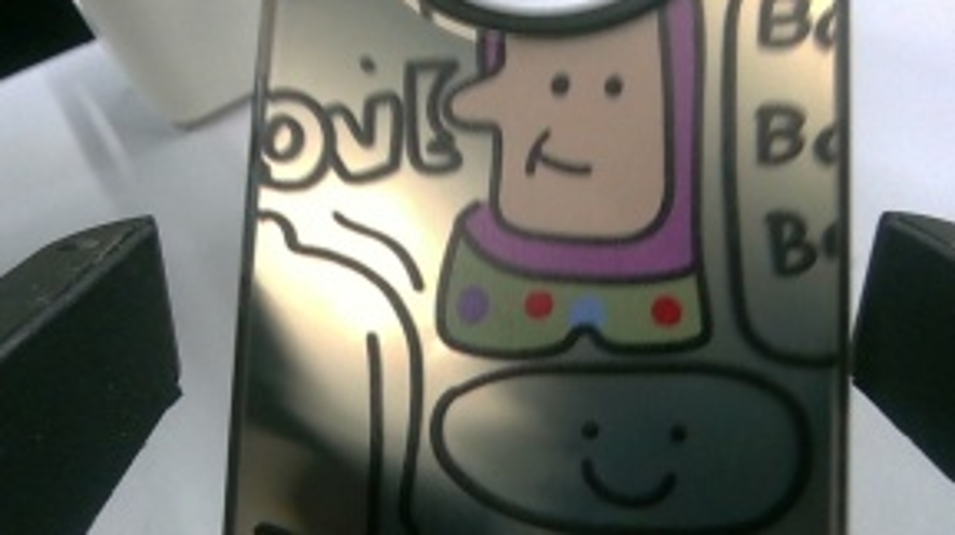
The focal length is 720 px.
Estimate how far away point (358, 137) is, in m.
0.093
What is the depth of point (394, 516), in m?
0.086
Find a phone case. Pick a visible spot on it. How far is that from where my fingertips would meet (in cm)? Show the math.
Where the fingertips would meet: at (518, 299), depth ≈ 11.2 cm
Phone case: at (536, 447), depth ≈ 8.5 cm
Forward = object depth - fingertip depth = 8.5 - 11.2 = -2.7 cm
Right of the fingertips ≈ 0.0 cm
Down from the fingertips ≈ 1.6 cm
Total distance = √(forward² + right² + down²) = √((-2.7)² + 0.0² + 1.6²) = 3.1 cm
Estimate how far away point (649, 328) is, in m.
0.085
